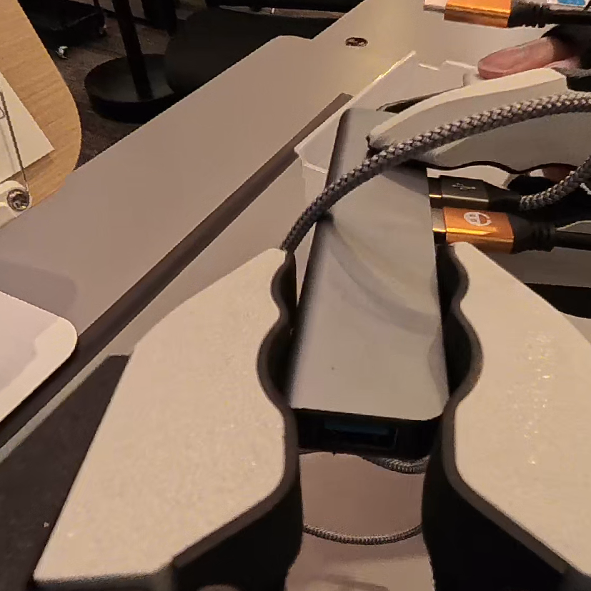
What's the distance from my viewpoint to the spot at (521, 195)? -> About 16.8 cm.
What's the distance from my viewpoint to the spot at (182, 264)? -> About 50.1 cm.
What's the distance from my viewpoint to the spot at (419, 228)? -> About 13.6 cm.
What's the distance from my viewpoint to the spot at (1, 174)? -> About 33.9 cm.
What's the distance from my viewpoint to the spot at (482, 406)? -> About 8.1 cm.
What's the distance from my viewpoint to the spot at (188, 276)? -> About 48.9 cm.
